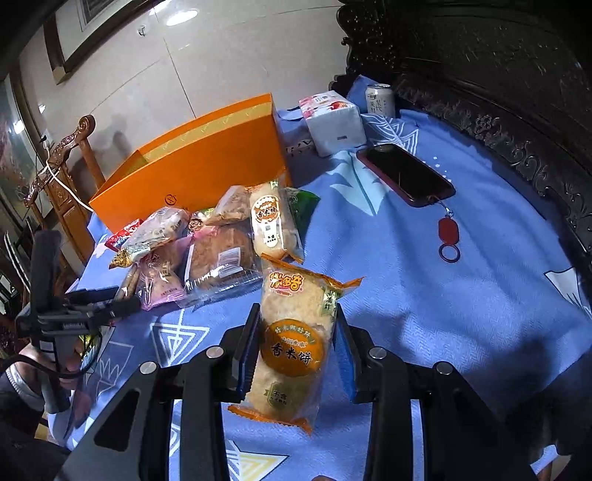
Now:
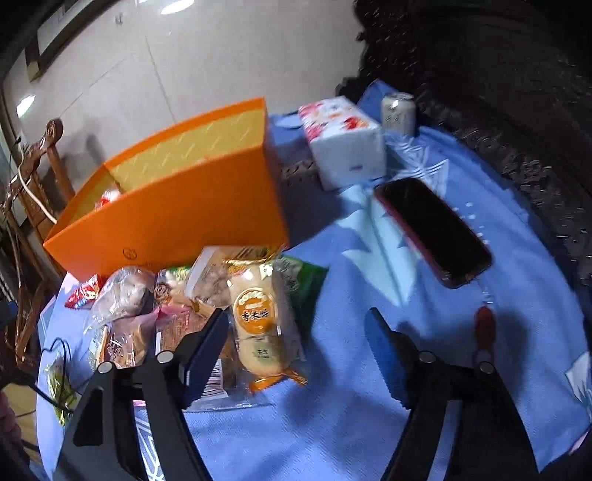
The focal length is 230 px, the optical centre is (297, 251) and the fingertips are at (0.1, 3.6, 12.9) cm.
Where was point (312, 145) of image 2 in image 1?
[306, 122]
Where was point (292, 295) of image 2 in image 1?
[292, 206]
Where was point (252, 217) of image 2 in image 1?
[264, 163]
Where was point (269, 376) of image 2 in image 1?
[276, 254]
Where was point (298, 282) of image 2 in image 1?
[297, 199]
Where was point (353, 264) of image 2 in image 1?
[338, 192]
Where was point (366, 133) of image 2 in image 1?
[346, 111]
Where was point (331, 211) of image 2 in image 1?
[323, 166]
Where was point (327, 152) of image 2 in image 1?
[318, 127]
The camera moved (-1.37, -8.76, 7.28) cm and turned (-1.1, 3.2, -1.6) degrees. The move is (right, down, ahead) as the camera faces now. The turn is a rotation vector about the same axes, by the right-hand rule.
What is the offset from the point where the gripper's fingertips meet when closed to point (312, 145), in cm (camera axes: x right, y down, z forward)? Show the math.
Same point in image 1: (306, 122)
Lens distortion: too large to triangulate
Depth by eye ~ 23.9 cm
Right of the camera ~ 1.6 cm
Down from the camera ~ -12.0 cm
Offset = (right, down, depth) - fingertips = (1.6, -12.0, 23.9) - (0.1, 3.6, 12.9) = (1.5, -15.6, 11.0) cm
Would the fingertips close on that exact spot? no
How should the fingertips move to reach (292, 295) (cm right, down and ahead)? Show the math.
Same point in image 1: (292, 206)
Lens distortion: small
Corrected for the turn = (292, 206) rotated by (1.1, -3.2, 1.6) degrees = (280, 201)
Parallax in y = 201 - 295 = -94 px
Pixels from centre = 201 - 251 = -50 px
Depth = (focal length * move down - pixels from centre * move ahead) / parallax = (230 * (-8.76) - (-50) * 7.28) / (-94) = (-2014.8 - (-364)) / (-94) = -1650.8 / (-94) = 17.6 cm
Right of the camera = (x - centre x) * depth / focal length = (292 - 297) * 17.6 / 230 = -0.4 cm
Down from the camera = (y - centre y) * depth / focal length = (295 - 251) * 17.6 / 230 = 3.4 cm
Offset = (right, down, depth) - fingertips = (-0.4, 3.4, 17.6) - (0.1, 3.6, 12.9) = (-0.5, -0.2, 4.7) cm
Would the fingertips close on that exact spot? no
